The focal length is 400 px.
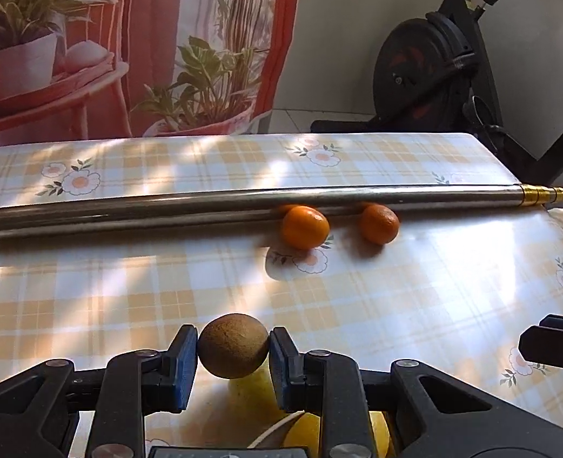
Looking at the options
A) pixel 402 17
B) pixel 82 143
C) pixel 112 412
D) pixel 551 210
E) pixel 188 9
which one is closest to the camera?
pixel 112 412

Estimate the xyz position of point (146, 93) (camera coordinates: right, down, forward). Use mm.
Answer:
(-259, -268, 734)

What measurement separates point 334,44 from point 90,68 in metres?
1.03

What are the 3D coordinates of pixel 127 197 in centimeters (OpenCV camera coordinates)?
(-12.3, -2.6, 30.9)

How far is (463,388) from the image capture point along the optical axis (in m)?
0.08

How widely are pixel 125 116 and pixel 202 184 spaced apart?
16.91 inches

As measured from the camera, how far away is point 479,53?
97.3 centimetres

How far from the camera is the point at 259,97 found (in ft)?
3.38

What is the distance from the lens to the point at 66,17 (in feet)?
1.59

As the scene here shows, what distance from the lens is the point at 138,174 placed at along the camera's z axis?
1.241 feet

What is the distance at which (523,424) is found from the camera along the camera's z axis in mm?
63

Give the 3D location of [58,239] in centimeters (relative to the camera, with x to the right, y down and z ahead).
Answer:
(-18.3, 0.8, 29.7)

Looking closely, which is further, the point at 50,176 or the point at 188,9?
the point at 188,9

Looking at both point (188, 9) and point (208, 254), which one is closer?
point (208, 254)

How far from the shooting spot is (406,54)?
1236mm

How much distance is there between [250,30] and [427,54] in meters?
0.62

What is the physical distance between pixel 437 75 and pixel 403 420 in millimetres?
1212

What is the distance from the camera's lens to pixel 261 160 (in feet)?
1.43

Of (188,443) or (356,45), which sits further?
(356,45)

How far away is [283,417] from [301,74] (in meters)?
1.39

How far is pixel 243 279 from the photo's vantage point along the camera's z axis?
12.25 inches

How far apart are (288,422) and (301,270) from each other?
0.473 ft

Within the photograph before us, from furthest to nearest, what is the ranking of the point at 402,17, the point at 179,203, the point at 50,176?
1. the point at 402,17
2. the point at 50,176
3. the point at 179,203
